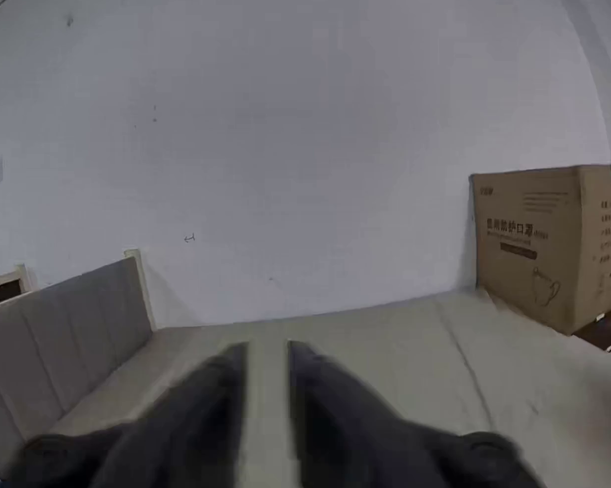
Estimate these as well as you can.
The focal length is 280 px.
What's the distance to the spot at (x=189, y=134) from the camera position? Answer in mm. Return JSON. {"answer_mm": 1045}
distance the wall @ (x=279, y=105) and the spot at (x=269, y=216)
Answer in mm. Return JSON. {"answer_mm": 451}
From the camera, how far is the spot at (x=344, y=213)? Answer in mm. Return JSON. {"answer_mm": 1126}
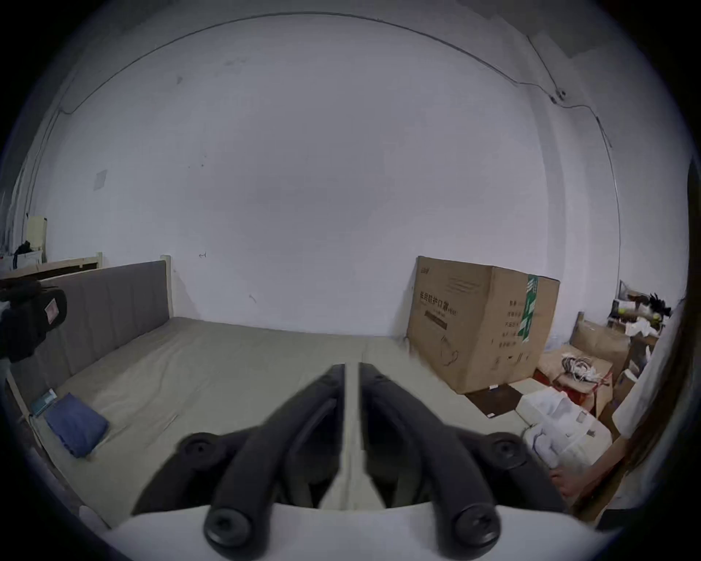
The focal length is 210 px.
What's the distance to the bed @ (x=228, y=363) from the camera position? Answer in mm. Return JSON. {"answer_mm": 691}
distance the bed @ (x=228, y=363) and the spot at (x=225, y=142)
Answer in mm. Return JSON. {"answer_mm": 1201}
From the camera, how far is the spot at (x=462, y=393)? Answer in mm. Return JSON. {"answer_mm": 656}
